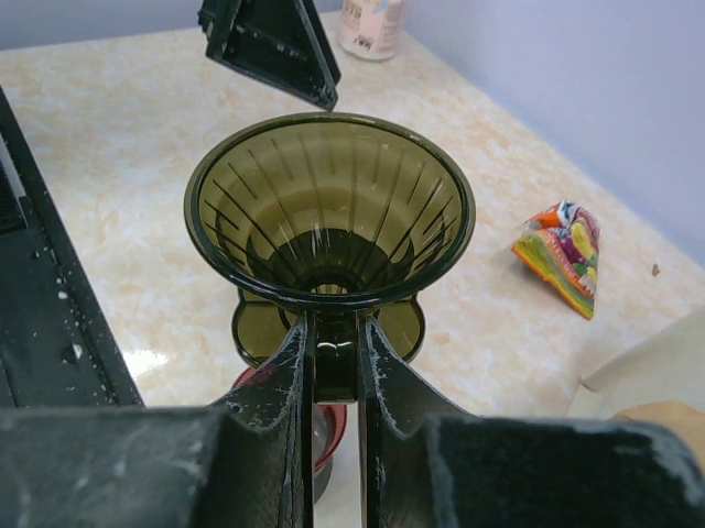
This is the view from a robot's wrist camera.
Between pixel [268, 59] and pixel [62, 376], the one that lies farther from the camera is pixel [62, 376].
From the viewpoint of this photo, pixel [435, 202] is eighteen centimetres away.
Judging by eye, pixel [462, 391] is forty-three centimetres from the camera.
Pixel [268, 166] is at a depth of nineteen centimetres.
Measured from the camera, the closer of pixel [192, 394] and pixel [344, 188] is pixel [344, 188].
The direct distance between pixel [435, 202] and pixel [192, 394] works out to thirty centimetres.
Pixel [62, 376] and pixel [462, 391] are thirty-six centimetres apart.
